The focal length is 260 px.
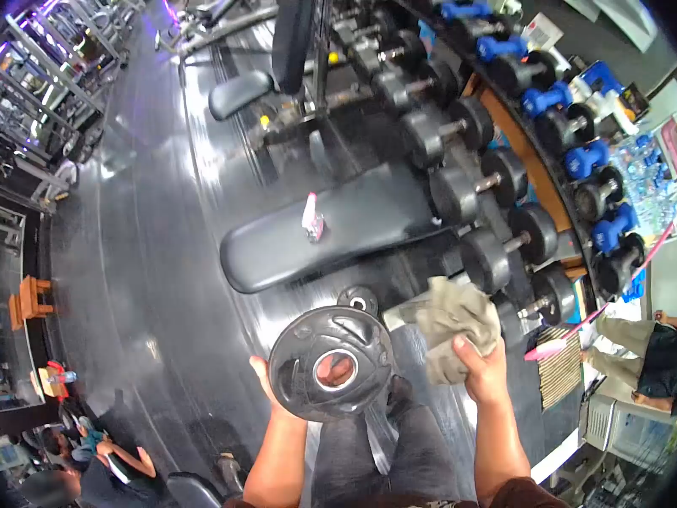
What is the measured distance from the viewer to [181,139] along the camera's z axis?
5.104ft

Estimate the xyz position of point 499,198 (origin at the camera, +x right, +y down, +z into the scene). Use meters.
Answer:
(0.561, -0.192, 0.769)

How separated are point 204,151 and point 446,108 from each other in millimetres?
1519

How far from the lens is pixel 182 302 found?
1.344 metres

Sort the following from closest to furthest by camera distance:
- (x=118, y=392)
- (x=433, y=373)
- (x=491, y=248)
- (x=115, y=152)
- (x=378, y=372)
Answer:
(x=433, y=373)
(x=378, y=372)
(x=491, y=248)
(x=118, y=392)
(x=115, y=152)

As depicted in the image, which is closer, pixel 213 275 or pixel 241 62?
pixel 213 275

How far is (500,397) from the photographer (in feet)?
0.822

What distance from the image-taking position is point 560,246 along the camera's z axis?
0.730m

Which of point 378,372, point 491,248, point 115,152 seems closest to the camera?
point 378,372

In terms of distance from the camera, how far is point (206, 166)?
1.477m

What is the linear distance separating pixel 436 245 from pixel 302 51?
3.780 ft

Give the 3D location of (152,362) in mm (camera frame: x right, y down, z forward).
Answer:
(-1202, 703, 1267)

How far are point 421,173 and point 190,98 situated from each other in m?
2.054

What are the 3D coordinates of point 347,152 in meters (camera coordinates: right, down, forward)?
(0.054, -0.584, 1.427)

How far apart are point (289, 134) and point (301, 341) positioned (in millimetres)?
1460

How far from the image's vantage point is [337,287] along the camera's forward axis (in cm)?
125.2

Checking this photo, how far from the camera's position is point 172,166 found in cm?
145.6

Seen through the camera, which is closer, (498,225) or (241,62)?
(498,225)

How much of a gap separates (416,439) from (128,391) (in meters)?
1.827

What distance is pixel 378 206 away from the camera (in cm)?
87.7

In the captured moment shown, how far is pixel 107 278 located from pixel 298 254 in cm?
165.7

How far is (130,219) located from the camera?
4.659 feet

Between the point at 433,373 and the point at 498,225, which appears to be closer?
the point at 433,373
